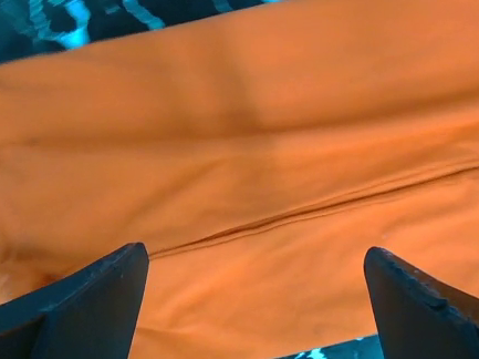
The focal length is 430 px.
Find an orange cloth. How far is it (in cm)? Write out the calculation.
Location: (418, 113)
Opposite edges: (257, 8), (337, 341)
Size in pixels = sqrt((337 - 257)**2 + (341 - 8)**2) = 342 px
Real size ~ 20.5 cm
Depth = focal length * real size / size in pixels = 430 * 20.5 / 342 = 25.8 cm
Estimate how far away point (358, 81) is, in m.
0.24
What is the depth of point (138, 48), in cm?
22.4
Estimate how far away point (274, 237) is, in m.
0.26
